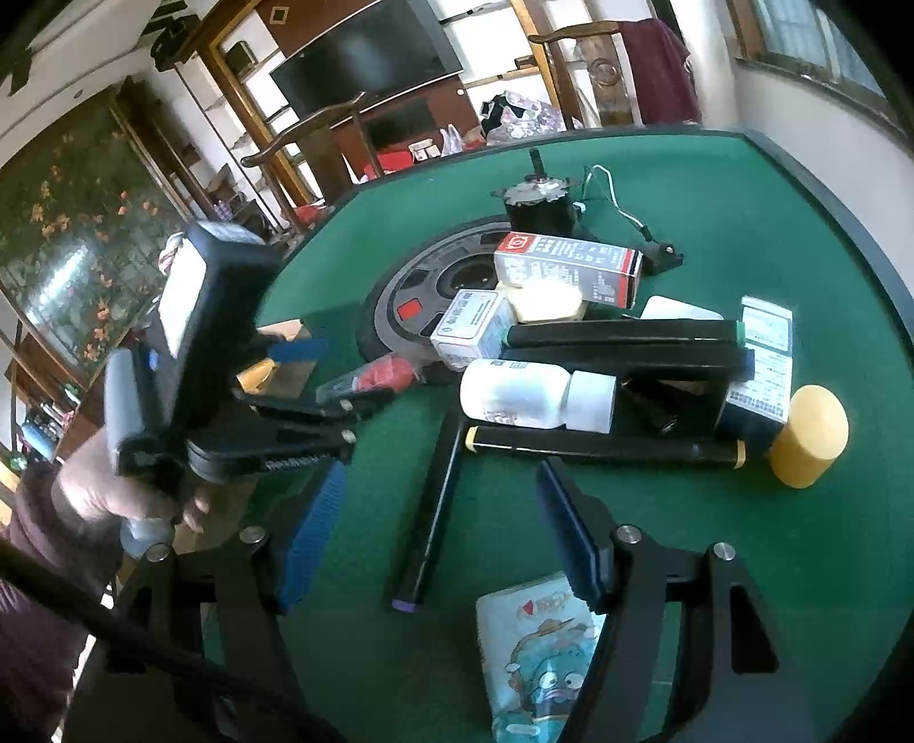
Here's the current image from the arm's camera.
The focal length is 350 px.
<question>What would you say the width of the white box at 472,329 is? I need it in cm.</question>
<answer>4.3</answer>
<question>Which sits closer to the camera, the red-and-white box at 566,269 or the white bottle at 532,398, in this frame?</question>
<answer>white bottle</answer>
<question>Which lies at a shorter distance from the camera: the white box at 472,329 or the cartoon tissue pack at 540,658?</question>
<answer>cartoon tissue pack</answer>
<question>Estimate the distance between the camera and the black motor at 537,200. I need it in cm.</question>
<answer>24.0</answer>
